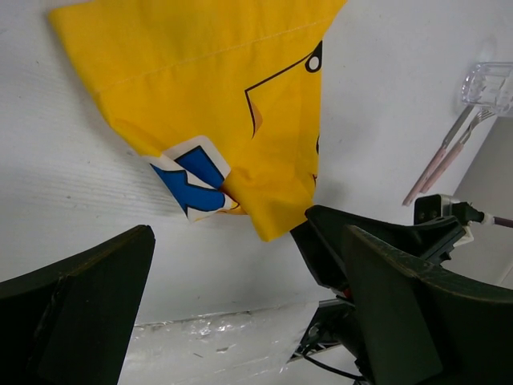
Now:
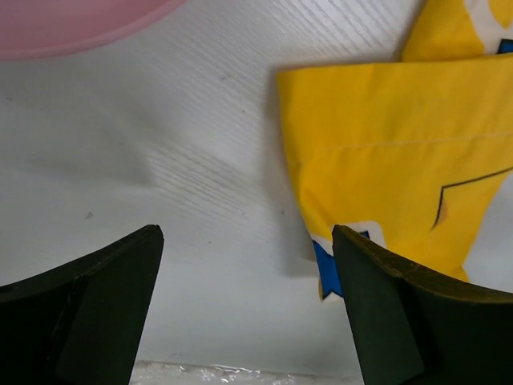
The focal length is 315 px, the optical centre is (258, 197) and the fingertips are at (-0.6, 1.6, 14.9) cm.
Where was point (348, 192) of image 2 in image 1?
[167, 115]
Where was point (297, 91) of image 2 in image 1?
[72, 30]
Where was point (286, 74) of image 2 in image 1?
[52, 15]
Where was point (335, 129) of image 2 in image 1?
[127, 58]
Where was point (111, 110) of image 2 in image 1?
out of view
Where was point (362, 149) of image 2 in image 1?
[162, 72]
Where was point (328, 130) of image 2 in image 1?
[120, 60]
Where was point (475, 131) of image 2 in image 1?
[250, 36]
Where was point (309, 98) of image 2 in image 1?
[86, 34]
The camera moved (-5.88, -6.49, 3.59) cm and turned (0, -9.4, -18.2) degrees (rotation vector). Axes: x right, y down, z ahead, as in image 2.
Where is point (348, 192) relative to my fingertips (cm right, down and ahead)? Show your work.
In image 1: (167, 115)
Lens distortion: small
With the camera's turn undone = (167, 115) rotated by (0, 9.4, 18.2) degrees = (249, 101)
Disparity in x = 249 - 348 = -99 px
Pixels from centre = 249 - 258 = -9 px
Depth = (focal length * move right - pixels from centre * move ahead) / disparity = (315 * (-5.88) - (-9) * 3.59) / (-99) = (-1852.2 - (-32.31)) / (-99) = -1819.89 / (-99) = 18.4 cm
Right of the camera = (x - centre x) * depth / focal length = (348 - 258) * 18.4 / 315 = 5.3 cm
Down from the camera = (y - centre y) * depth / focal length = (192 - 197) * 18.4 / 315 = -0.3 cm
From the fingertips = (right, down, depth) - fingertips = (5.3, -0.3, 18.4) - (-0.6, 1.6, 14.9) = (5.9, -1.9, 3.5) cm
Between the fingers? no
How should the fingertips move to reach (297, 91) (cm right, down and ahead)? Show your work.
In image 1: (72, 30)
Lens distortion: small
With the camera's turn undone = (72, 30) rotated by (0, 9.4, 18.2) degrees = (191, 2)
Disparity in x = 191 - 297 = -106 px
Pixels from centre = 191 - 258 = -67 px
Depth = (focal length * move right - pixels from centre * move ahead) / disparity = (315 * (-5.88) - (-67) * 3.59) / (-106) = (-1852.2 - (-240.53)) / (-106) = -1611.67 / (-106) = 15.2 cm
Right of the camera = (x - centre x) * depth / focal length = (297 - 258) * 15.2 / 315 = 1.9 cm
Down from the camera = (y - centre y) * depth / focal length = (91 - 197) * 15.2 / 315 = -5.1 cm
From the fingertips = (right, down, depth) - fingertips = (1.9, -5.1, 15.2) - (-0.6, 1.6, 14.9) = (2.5, -6.7, 0.3) cm
Between the fingers? no
